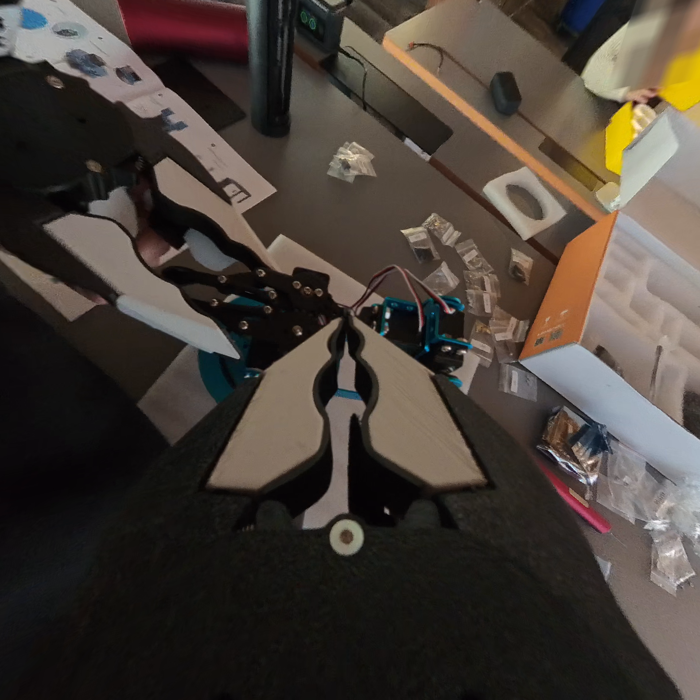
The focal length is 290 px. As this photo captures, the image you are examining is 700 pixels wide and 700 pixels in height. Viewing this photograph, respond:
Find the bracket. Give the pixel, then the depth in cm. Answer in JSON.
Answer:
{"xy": [424, 322], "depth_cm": 18.2}

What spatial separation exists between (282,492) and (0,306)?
29.6cm

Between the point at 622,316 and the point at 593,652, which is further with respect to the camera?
the point at 622,316

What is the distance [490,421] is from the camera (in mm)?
79

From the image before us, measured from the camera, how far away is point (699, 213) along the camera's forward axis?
598 millimetres

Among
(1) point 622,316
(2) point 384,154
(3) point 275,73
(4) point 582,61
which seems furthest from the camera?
(4) point 582,61

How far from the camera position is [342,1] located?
0.481 m

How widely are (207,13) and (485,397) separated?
2.105ft

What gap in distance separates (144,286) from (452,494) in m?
0.162

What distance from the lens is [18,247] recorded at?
0.406ft

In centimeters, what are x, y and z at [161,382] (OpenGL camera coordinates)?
(-19.0, -3.3, -29.6)

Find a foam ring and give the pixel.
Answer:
(524, 202)

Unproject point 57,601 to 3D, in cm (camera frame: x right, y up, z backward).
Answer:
(-17.1, -14.7, -17.1)

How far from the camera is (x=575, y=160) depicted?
112.3cm

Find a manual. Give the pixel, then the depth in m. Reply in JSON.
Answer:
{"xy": [212, 159], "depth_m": 0.393}

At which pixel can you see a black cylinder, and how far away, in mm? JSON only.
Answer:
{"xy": [271, 76], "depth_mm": 364}

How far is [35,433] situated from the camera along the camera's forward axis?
0.472ft

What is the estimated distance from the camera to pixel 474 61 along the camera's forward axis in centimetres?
115.5

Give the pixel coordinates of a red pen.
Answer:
(568, 496)

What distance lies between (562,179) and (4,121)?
140.8 centimetres

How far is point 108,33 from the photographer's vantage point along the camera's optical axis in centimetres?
40.3

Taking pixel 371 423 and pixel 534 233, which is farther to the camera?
pixel 534 233
